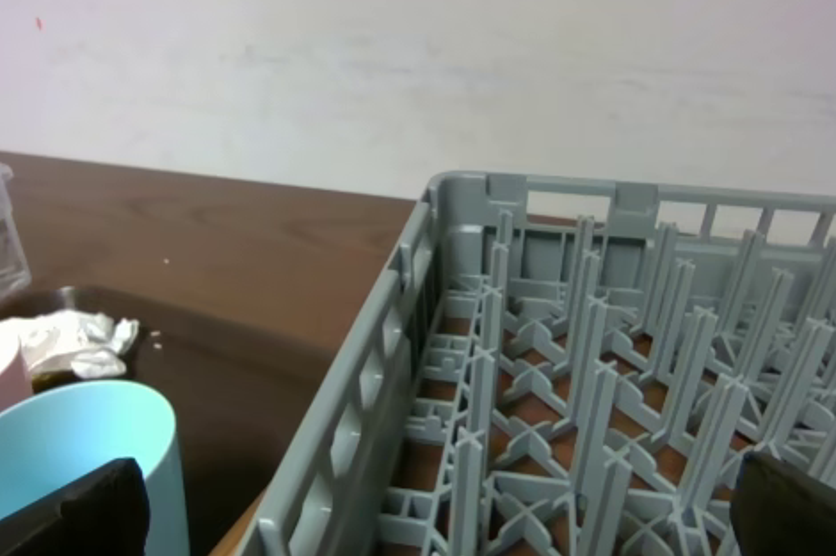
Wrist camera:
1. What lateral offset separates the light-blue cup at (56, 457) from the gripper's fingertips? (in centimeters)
Left by 16.1 cm.
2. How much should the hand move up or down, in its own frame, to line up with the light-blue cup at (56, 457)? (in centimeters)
Down by 9.0 cm.
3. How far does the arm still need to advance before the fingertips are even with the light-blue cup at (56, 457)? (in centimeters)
11.6 cm.
